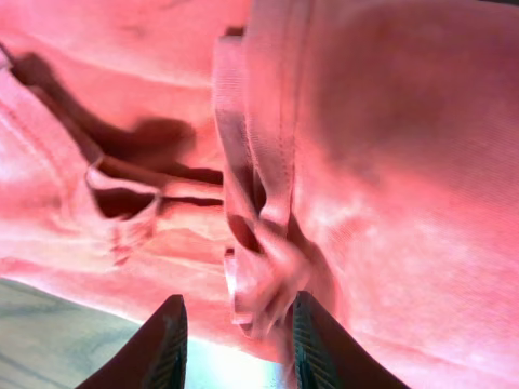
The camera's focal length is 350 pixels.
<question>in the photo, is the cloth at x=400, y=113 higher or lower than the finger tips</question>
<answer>Higher</answer>
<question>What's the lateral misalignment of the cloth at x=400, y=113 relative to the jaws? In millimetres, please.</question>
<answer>Right: 56 millimetres</answer>
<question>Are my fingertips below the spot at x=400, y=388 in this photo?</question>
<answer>No</answer>
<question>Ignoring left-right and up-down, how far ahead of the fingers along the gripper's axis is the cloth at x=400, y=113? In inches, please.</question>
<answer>1.9 inches</answer>
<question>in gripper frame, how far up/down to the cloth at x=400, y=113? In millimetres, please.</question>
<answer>Up: 46 millimetres</answer>
